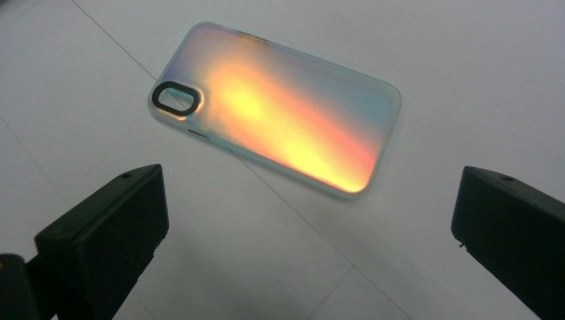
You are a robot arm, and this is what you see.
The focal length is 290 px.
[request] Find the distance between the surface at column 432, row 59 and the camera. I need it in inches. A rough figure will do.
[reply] 7in
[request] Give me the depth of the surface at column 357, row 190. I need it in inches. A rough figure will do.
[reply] 6in
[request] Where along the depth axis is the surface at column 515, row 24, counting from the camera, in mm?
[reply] 190mm
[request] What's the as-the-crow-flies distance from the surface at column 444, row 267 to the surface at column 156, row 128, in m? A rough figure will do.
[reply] 0.18m
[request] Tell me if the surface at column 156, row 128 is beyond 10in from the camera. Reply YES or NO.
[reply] NO
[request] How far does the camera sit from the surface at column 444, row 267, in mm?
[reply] 148mm
